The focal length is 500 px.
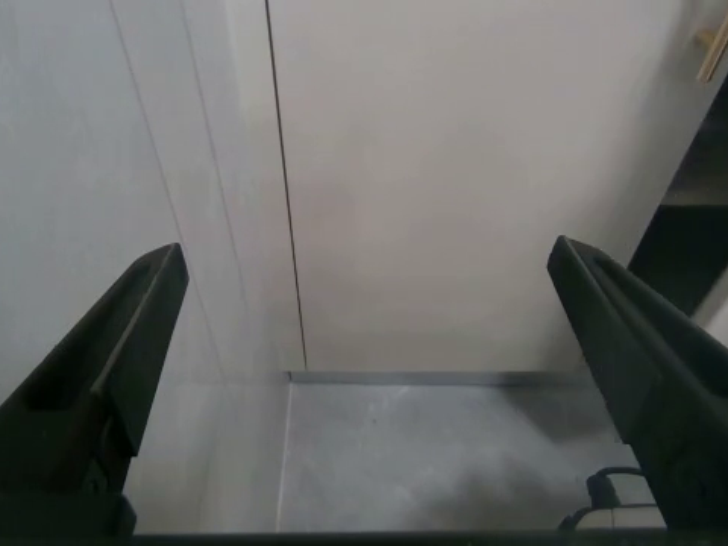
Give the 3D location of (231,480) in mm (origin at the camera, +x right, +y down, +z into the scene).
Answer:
(-132, 205, 480)

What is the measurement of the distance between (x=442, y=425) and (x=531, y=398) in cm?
16.6

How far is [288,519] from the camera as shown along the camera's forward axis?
69.0 cm

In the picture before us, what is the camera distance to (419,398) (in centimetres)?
82.8

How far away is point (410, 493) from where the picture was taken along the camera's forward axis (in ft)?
2.38

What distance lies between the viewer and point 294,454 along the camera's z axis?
749mm

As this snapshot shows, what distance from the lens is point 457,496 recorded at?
0.73 meters

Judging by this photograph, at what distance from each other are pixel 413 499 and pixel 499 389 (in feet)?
0.79

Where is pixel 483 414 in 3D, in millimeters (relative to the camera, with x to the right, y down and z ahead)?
(192, 231, 814)

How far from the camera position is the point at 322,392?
820mm

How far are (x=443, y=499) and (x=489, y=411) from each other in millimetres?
166

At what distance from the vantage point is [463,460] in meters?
0.76

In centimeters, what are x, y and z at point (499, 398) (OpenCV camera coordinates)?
(22.5, 20.9, 83.9)

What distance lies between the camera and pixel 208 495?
0.41 meters

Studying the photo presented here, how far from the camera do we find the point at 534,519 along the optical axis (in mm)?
717

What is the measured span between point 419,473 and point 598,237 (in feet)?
1.38
